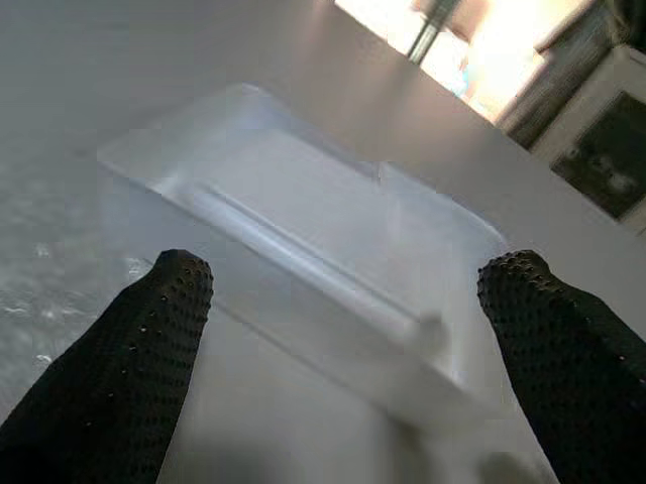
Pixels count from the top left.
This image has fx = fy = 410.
Q1. Of the two, the spot at pixel (17, 199) and the spot at pixel (591, 359), which one is farther back?
A1. spot at pixel (17, 199)

Q2. Estimate the camera's range to the spot at pixel (428, 344). Use cm. A rough figure will do. Number only.
A2. 13

Q3. Not the pixel distance, the real one: how far is the spot at pixel (560, 306) from the spot at pixel (591, 359)? Use cm. A rough figure will do. Number only.
A3. 1

